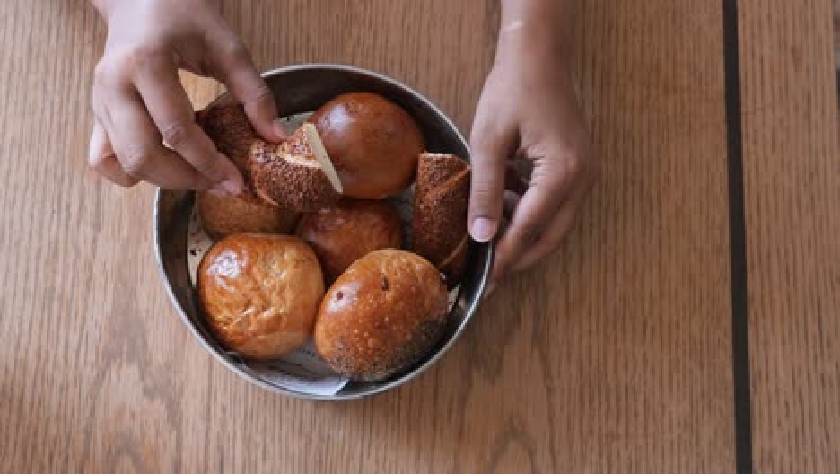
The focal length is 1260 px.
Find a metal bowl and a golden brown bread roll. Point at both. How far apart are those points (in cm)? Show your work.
Metal bowl: pixel (302, 101), depth ≈ 93.3 cm
Golden brown bread roll: pixel (442, 212), depth ≈ 87.6 cm
Gap across the image ≈ 13.2 cm
Depth gap = 93.3 - 87.6 = 5.7 cm
Straight-line distance = √(gap across the image² + depth gap²) = √(13.2² + 5.7²) = 14.4 cm
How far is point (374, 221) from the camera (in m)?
0.895
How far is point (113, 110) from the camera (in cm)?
85.0
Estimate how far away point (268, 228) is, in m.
0.901
